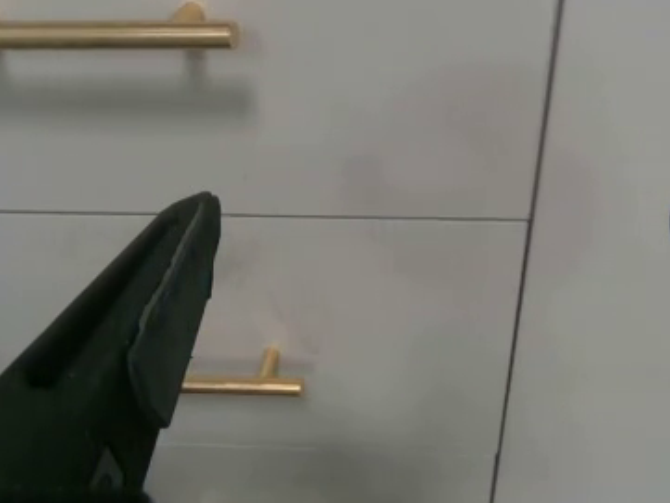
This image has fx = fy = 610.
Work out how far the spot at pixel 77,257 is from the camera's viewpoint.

0.391 m

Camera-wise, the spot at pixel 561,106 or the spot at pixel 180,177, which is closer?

the spot at pixel 561,106

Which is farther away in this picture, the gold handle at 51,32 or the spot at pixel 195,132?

the spot at pixel 195,132

